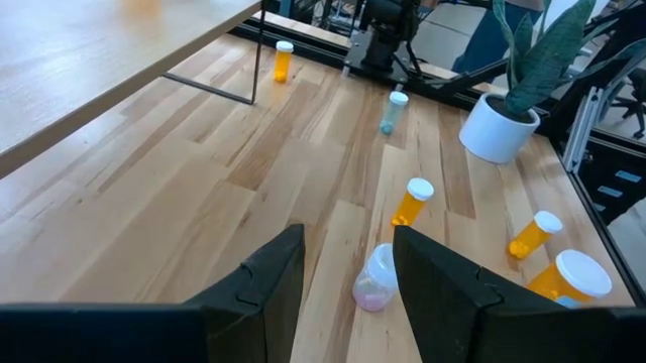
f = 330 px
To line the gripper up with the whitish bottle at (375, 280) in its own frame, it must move 4.2 inches down.
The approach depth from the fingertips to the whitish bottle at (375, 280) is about 4.9 inches.
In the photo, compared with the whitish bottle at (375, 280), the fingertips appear higher.
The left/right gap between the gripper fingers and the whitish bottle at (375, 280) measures 1.2 inches right.
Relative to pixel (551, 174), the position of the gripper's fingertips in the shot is lower.
